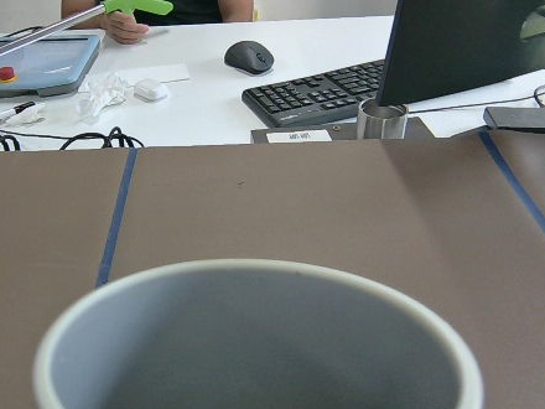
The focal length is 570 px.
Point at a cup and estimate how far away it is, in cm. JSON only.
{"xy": [232, 365], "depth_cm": 14.7}
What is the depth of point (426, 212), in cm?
54.7
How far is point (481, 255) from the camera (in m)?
0.496
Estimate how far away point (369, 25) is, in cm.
123.8
